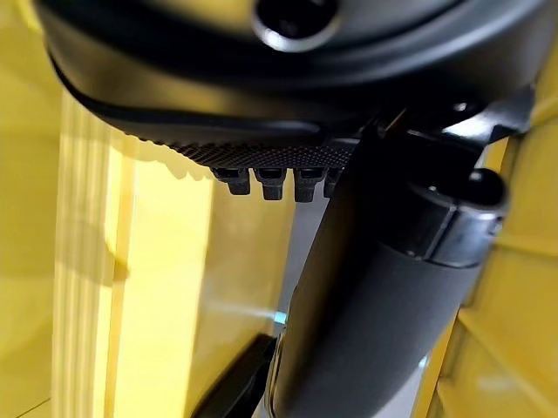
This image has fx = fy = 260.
camera range to point (312, 156) ... 8.8 centimetres.
camera range to point (123, 131) ... 7.8 centimetres.
camera range to point (85, 345) ... 13.9 centimetres.
camera range to point (146, 137) ... 7.9 centimetres.
